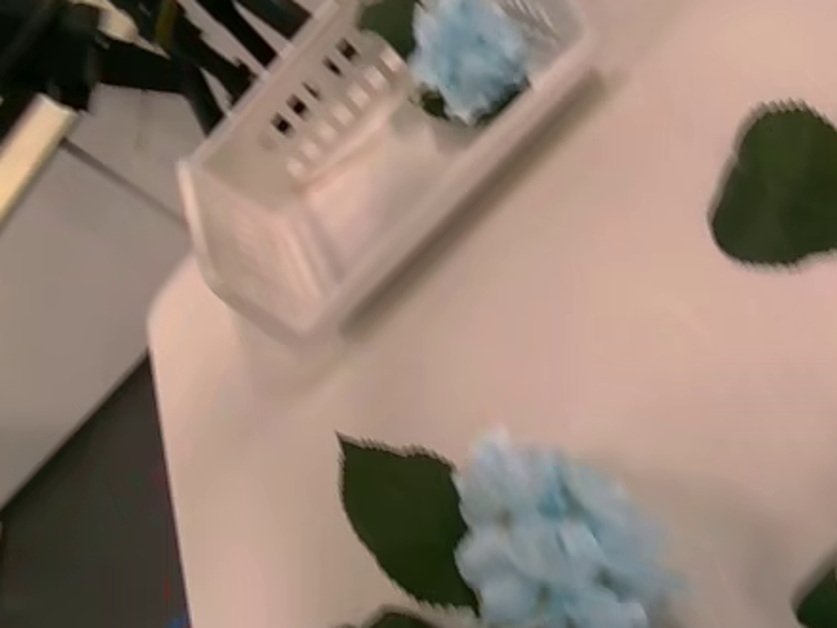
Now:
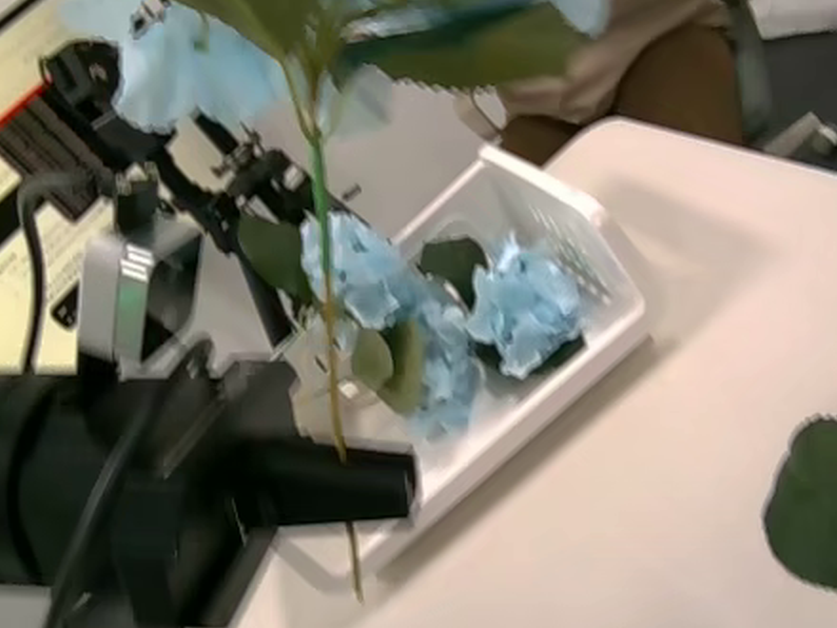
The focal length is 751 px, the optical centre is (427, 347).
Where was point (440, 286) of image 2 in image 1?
[379, 47]
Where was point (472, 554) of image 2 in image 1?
[430, 298]
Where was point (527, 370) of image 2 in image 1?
[474, 114]
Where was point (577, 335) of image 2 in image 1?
[522, 79]
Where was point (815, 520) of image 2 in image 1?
[756, 206]
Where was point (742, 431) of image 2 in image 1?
[688, 144]
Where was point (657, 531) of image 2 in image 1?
[607, 247]
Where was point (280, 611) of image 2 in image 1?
[247, 381]
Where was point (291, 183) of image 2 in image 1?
out of view
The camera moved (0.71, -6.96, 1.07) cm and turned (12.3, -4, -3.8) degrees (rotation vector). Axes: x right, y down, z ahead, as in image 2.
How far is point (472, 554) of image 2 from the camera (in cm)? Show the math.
Same point in image 1: (430, 298)
Lens distortion: small
Corrected for the turn = (430, 298) rotated by (-12.3, 4, 3.8) degrees = (481, 462)
Parallax in y = 462 - 554 = -92 px
Pixels from centre = 462 - 347 = 115 px
Depth = (focal length * move down - pixels from centre * move ahead) / parallax = (751 * (-6.96) - 115 * 1.07) / (-92) = (-5226.96 - 123.05) / (-92) = -5350.01 / (-92) = 58.2 cm
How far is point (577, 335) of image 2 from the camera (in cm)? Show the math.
Same point in image 1: (522, 79)
Lens distortion: small
Corrected for the turn = (522, 79) rotated by (-12.3, 4, 3.8) degrees = (582, 256)
Parallax in y = 256 - 335 = -79 px
Pixels from centre = 256 - 347 = -91 px
Depth = (focal length * move down - pixels from centre * move ahead) / parallax = (751 * (-6.96) - (-91) * 1.07) / (-79) = (-5226.96 - (-97.37)) / (-79) = -5129.59 / (-79) = 64.9 cm
